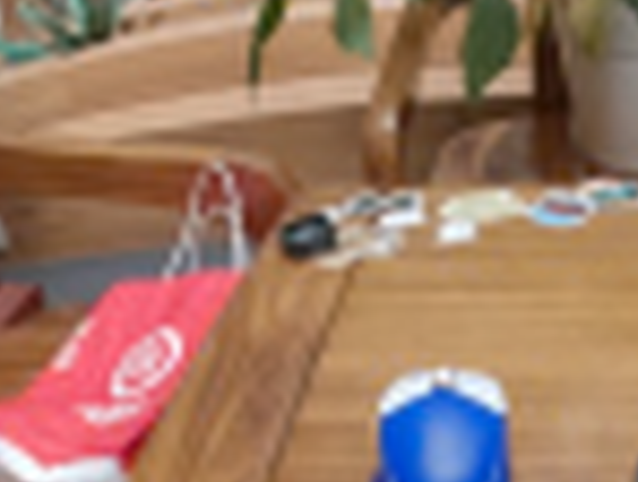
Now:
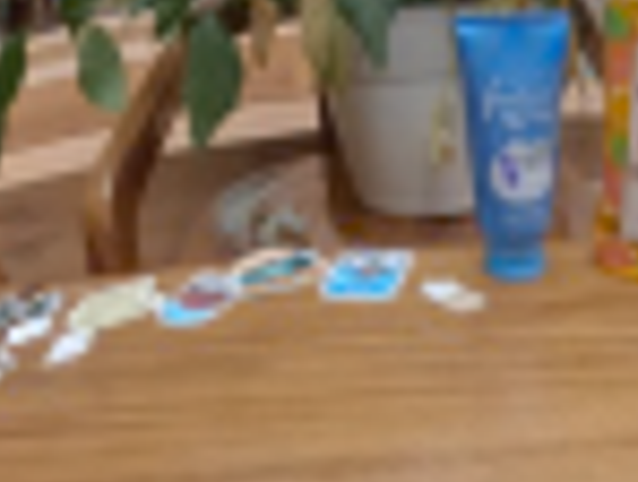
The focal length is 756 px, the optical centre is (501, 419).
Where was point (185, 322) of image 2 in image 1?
[555, 224]
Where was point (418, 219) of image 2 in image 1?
out of view
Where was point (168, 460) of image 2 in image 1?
[592, 313]
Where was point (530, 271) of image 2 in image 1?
out of view
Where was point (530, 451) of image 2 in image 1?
out of view
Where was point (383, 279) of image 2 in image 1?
out of view
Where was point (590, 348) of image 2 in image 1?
out of view
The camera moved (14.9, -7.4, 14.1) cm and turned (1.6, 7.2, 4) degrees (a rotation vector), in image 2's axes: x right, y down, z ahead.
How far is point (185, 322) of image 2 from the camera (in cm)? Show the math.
In image 1: (555, 224)
Lens distortion: too large to triangulate
Estimated depth ≈ 42.2 cm
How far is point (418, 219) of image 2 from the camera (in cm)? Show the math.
In image 1: out of view, so can't triangulate
Estimated depth ≈ 90.0 cm
